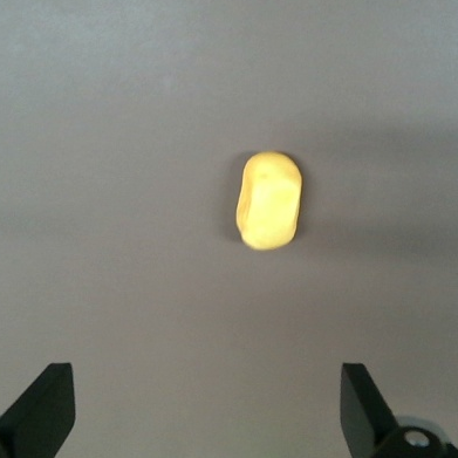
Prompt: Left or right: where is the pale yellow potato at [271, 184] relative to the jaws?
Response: right

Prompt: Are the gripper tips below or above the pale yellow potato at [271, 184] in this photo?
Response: Below

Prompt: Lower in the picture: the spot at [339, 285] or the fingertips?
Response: The fingertips

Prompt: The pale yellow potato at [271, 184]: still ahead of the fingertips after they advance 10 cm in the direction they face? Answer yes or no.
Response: Yes

